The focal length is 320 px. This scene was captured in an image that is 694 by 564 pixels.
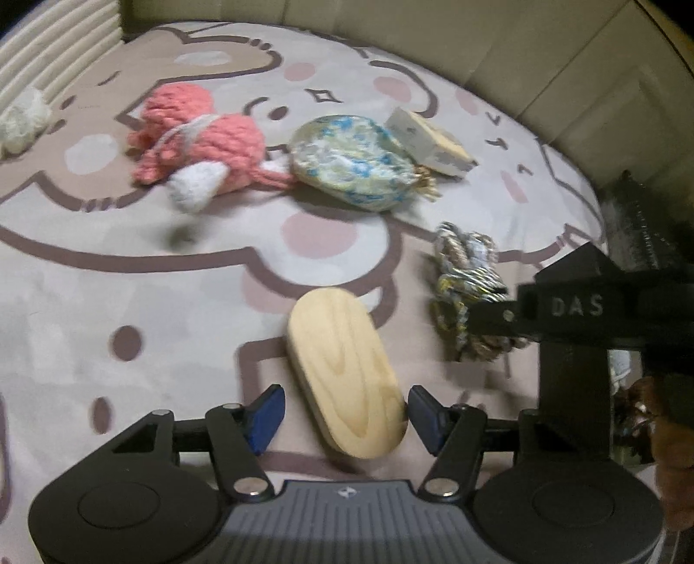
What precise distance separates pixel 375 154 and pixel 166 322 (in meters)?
0.173

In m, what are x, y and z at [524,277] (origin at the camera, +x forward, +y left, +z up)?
(0.249, -0.156, 0.033)

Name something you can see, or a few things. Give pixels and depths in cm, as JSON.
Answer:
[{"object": "pale wooden oval block", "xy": [345, 378], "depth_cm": 14.2}, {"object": "small cardboard box", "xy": [427, 141], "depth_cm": 20.5}, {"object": "pink knitted toy", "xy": [195, 139], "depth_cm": 15.2}, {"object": "cartoon-print bed cover", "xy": [130, 304], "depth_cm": 15.6}, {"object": "blue floral pouch", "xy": [351, 163], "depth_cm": 18.8}]

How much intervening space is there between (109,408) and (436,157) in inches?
10.65

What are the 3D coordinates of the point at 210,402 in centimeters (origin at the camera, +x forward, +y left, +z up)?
(15.3, 6.9, -4.5)

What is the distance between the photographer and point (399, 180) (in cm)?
19.8

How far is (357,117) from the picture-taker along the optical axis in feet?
0.693

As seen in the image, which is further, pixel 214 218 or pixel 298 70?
pixel 298 70

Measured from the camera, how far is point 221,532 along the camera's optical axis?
4.6 centimetres

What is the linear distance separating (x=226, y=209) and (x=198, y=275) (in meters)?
0.050

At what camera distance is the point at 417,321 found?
205mm

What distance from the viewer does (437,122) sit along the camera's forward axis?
29.0 cm

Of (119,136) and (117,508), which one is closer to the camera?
(117,508)

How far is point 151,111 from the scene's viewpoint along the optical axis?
0.504 ft

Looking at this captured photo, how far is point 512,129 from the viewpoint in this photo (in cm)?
33.2

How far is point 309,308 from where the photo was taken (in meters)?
0.151

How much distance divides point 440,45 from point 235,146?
1.054 ft

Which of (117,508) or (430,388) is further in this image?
(430,388)
